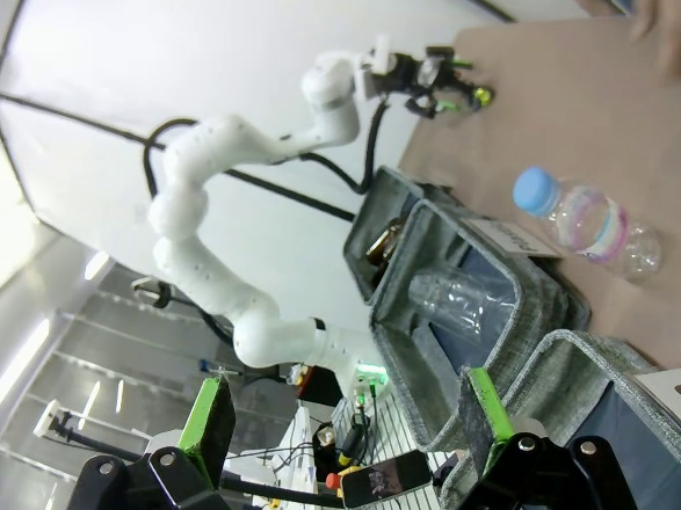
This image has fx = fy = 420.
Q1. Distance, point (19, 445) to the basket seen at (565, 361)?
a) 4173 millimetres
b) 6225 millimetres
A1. a

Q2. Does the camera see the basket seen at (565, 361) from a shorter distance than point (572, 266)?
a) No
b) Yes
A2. b

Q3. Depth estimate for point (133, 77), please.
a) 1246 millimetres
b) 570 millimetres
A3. a

